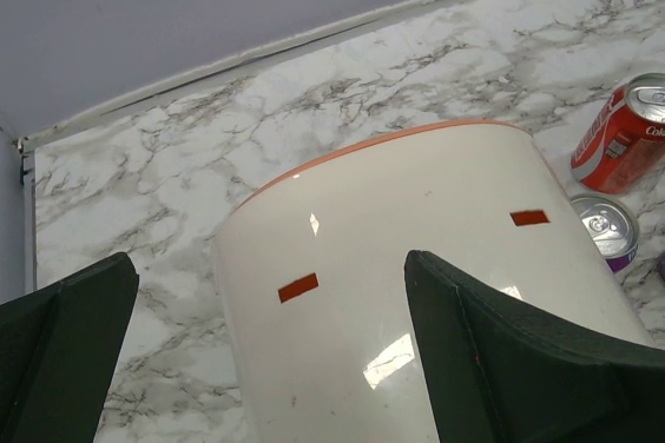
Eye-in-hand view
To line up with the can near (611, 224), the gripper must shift right.
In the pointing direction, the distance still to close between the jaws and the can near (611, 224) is 120 mm.
